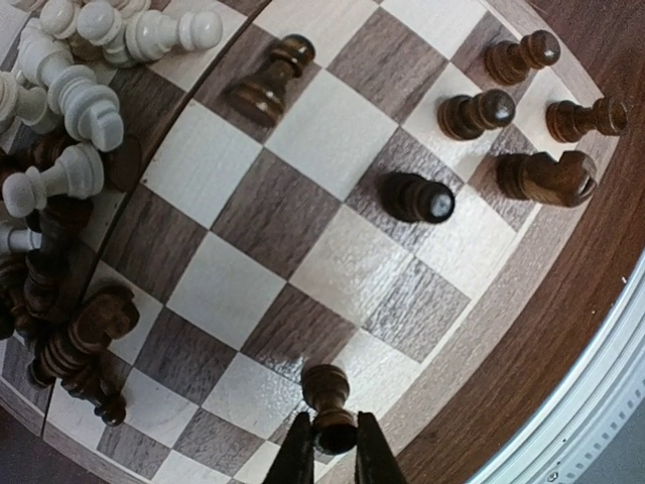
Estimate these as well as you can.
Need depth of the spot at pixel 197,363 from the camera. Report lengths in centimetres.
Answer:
The depth of the spot at pixel 197,363 is 11.0 cm.
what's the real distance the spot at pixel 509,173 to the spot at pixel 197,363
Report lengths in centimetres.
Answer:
The 3D distance between the spot at pixel 509,173 and the spot at pixel 197,363 comes to 12.6 cm.
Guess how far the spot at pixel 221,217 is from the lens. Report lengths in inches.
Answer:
Looking through the camera, the spot at pixel 221,217 is about 3.9 in away.
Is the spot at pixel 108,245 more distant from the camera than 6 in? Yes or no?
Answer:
No
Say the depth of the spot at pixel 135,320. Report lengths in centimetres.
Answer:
The spot at pixel 135,320 lies at roughly 9.5 cm from the camera.
